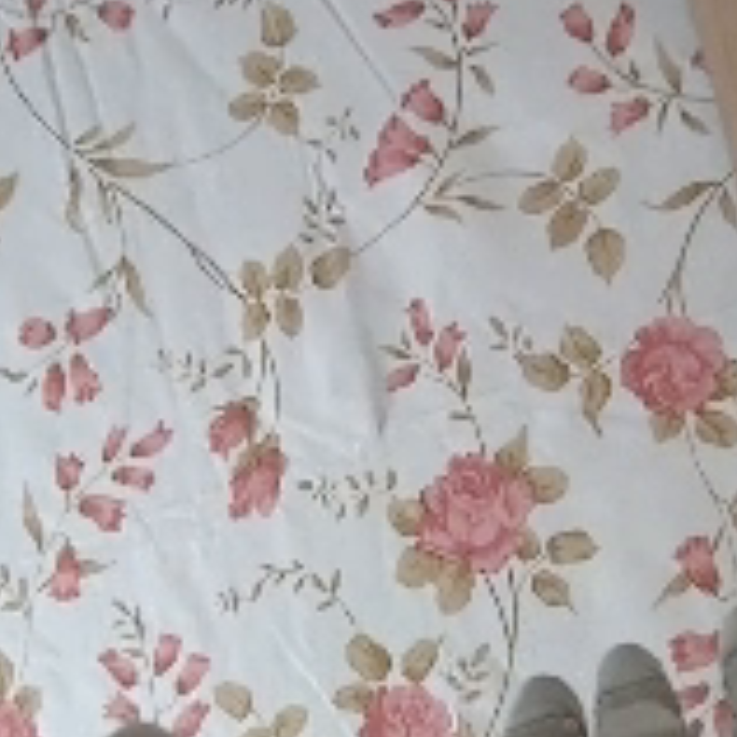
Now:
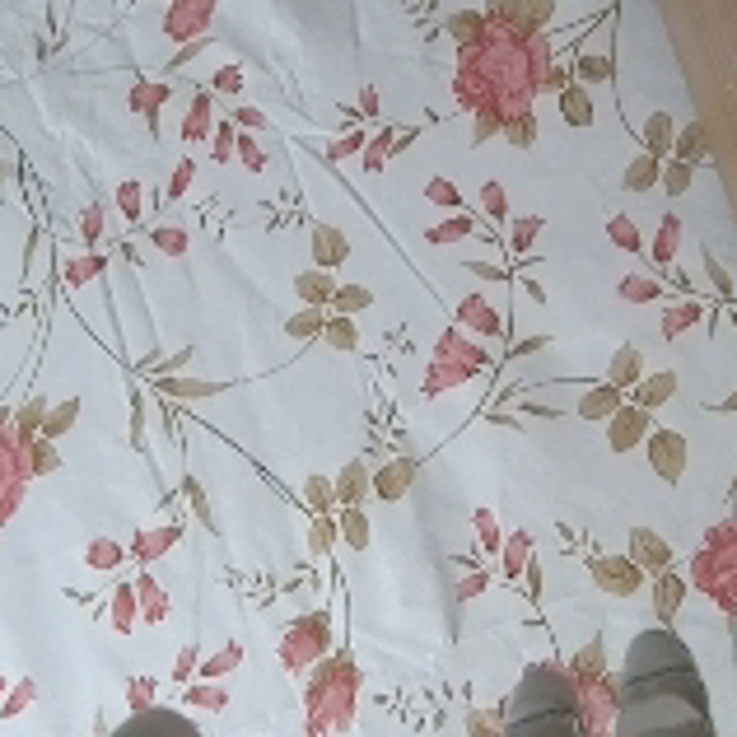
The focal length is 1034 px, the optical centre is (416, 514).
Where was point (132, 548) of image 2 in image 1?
[66, 327]
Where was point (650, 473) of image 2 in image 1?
[587, 271]
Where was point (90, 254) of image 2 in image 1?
[33, 26]
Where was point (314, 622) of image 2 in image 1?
[243, 408]
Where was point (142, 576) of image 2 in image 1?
[74, 356]
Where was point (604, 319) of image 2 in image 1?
[551, 112]
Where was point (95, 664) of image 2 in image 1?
[25, 441]
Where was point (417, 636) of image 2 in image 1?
[344, 425]
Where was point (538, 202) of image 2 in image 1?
out of view
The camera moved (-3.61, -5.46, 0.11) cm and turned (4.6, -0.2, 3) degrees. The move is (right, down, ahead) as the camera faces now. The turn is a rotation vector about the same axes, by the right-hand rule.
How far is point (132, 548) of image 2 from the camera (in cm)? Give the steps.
In image 1: (66, 327)
Lens distortion: small, but non-square pixels can throw off triangulation
Estimated depth ~ 56.6 cm
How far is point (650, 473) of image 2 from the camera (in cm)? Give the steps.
In image 1: (587, 271)
Lens distortion: small, but non-square pixels can throw off triangulation
Estimated depth ~ 52.3 cm
